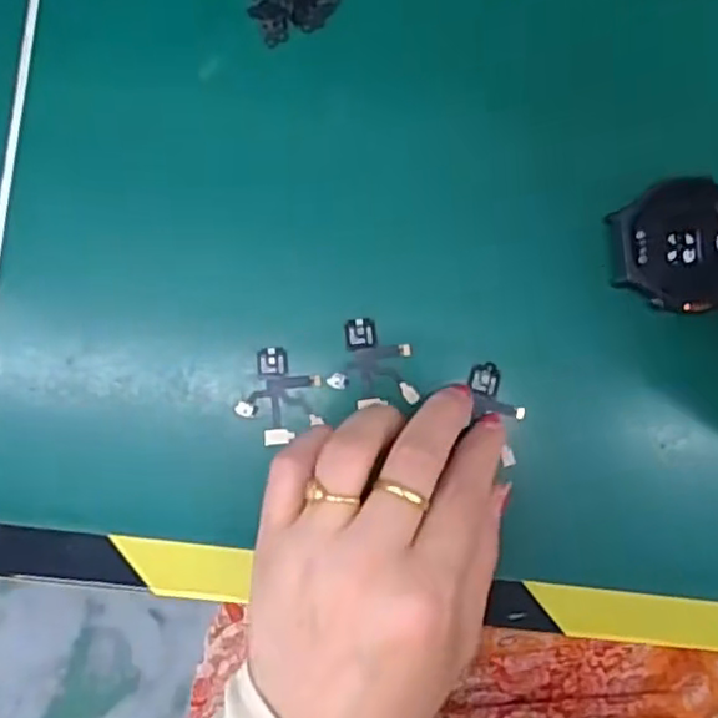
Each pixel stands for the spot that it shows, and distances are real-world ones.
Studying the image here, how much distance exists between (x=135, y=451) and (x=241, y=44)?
159 millimetres

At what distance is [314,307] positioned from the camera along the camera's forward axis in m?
0.293

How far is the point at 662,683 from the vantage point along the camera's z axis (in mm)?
428

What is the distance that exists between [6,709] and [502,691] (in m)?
0.845

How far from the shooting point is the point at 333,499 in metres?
0.245

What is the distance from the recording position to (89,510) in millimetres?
284

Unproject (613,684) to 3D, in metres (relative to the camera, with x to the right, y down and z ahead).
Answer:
(0.141, 0.181, 0.428)

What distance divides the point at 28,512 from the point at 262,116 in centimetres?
17.0

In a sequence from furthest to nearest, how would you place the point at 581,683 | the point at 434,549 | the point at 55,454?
1. the point at 581,683
2. the point at 55,454
3. the point at 434,549

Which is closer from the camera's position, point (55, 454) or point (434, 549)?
point (434, 549)

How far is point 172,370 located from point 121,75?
113 mm

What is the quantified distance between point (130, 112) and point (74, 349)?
0.091 metres

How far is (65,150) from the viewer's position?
29.4cm

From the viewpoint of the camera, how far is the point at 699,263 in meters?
0.296

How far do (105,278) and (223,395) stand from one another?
0.062m

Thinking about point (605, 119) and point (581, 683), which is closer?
point (605, 119)

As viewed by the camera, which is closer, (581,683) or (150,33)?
(150,33)

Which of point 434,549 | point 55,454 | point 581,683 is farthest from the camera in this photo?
point 581,683

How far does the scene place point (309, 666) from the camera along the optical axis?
0.245 metres

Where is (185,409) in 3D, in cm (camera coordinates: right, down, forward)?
(-6.4, 1.9, 29.0)

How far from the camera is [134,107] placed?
0.298 meters

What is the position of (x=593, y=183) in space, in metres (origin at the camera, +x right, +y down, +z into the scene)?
(0.092, -0.069, 0.307)

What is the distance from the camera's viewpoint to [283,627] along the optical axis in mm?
251
